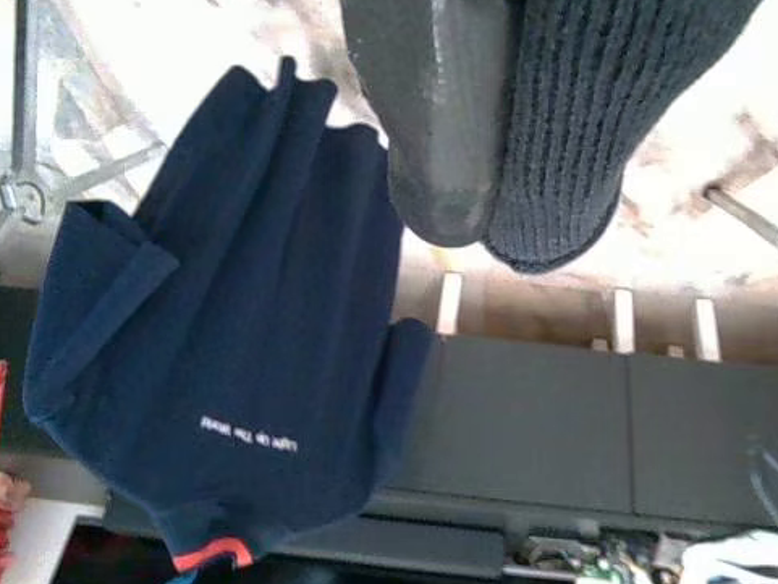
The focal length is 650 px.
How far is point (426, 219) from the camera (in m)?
0.087
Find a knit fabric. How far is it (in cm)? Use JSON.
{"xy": [220, 364], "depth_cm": 64.2}
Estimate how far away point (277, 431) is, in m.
0.671
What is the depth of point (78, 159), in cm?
127.5
